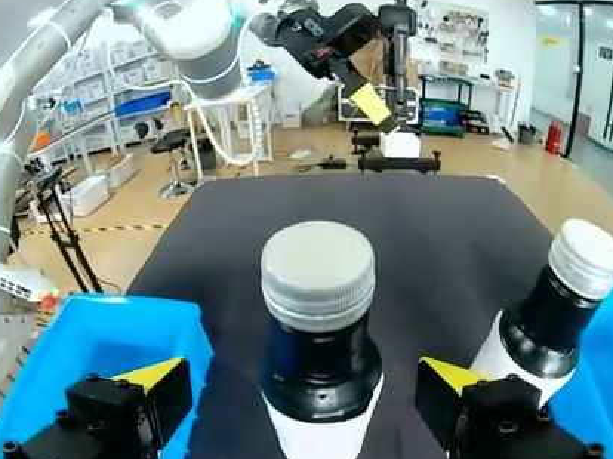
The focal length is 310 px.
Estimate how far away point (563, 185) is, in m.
2.40
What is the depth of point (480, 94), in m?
3.59
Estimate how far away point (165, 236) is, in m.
0.48
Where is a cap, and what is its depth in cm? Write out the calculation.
Position in the image: (316, 262)
Edge pixels: (262, 276), (373, 276)
Size in the image = 373 - 262 = 111 px
Physical size ≈ 3.6 cm
Distance from the camera = focal length × physical size / size in the image = 310 × 3.6 / 111 = 10.1 cm
